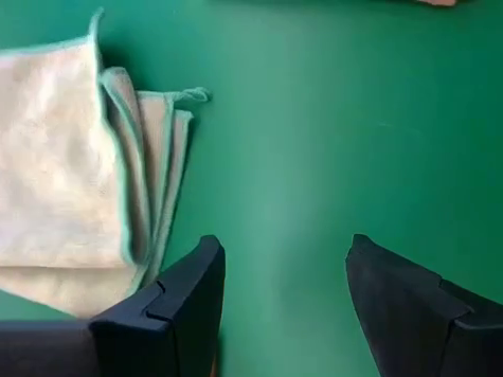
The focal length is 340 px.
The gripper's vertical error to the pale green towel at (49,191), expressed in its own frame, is 1.3 inches down.
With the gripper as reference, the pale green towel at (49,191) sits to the left.
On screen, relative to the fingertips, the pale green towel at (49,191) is higher.
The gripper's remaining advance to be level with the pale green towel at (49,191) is 6.2 inches.
